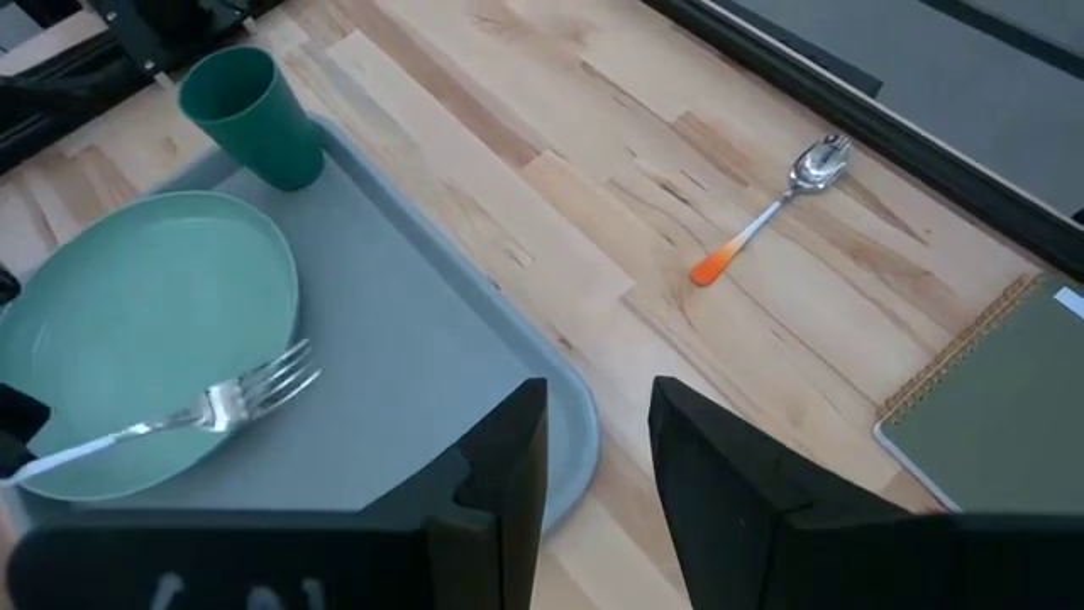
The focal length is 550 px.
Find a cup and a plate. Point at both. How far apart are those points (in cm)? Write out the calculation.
Cup: at (215, 92), depth ≈ 44.4 cm
Plate: at (153, 312), depth ≈ 45.8 cm
Difference across the image ≈ 19.0 cm
Depth difference = 45.8 − 44.4 = 1.4 cm
Distance = √(difference across the image² + depth difference²) = √(19.0² + 1.4²) = 19.1 cm
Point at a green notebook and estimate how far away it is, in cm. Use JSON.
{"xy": [979, 429], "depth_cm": 35.1}
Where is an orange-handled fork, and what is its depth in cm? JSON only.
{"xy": [818, 168], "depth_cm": 43.3}
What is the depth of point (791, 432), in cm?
36.9
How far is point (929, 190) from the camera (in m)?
0.43
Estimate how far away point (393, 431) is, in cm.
39.6
